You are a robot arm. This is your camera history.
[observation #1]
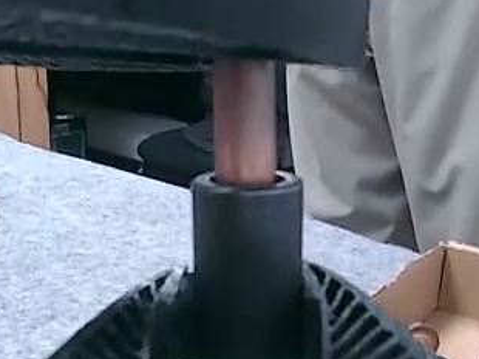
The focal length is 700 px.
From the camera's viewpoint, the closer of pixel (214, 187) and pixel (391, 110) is pixel (214, 187).
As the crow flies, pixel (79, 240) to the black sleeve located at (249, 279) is 367 millimetres.
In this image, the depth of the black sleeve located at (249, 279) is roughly 121 millimetres.
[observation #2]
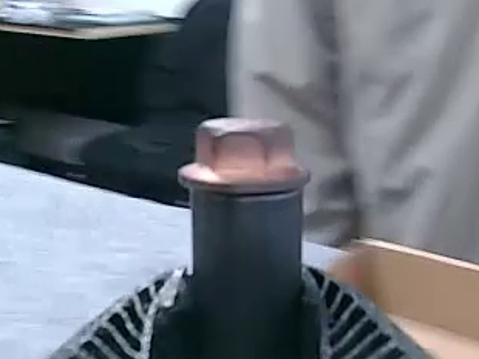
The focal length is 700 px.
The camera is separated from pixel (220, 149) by 121 millimetres.
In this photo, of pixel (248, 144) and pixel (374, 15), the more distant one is pixel (374, 15).
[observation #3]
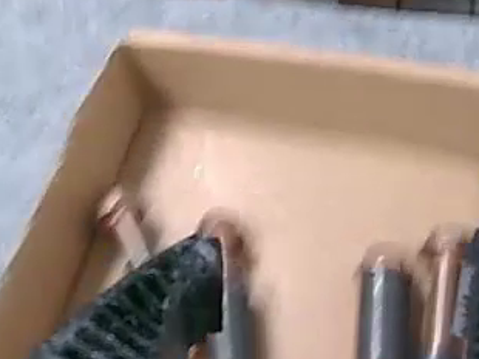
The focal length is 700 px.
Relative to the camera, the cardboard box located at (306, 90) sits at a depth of 270 millimetres.
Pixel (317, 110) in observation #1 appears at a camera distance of 724 millimetres.
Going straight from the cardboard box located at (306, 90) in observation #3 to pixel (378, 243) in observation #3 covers 65 millimetres.
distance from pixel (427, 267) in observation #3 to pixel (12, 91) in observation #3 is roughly 198 millimetres
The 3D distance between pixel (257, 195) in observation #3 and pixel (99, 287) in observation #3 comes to 68 millimetres.
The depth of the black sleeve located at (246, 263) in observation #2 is 120 millimetres.
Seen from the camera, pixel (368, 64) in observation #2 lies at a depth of 672 millimetres.
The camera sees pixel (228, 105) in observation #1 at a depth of 121 millimetres.
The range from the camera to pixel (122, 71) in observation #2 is 1908 millimetres.
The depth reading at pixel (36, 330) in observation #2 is 365 millimetres.
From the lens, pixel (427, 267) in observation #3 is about 247 millimetres away.
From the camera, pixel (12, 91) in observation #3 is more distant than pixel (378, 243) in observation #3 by 67 millimetres.
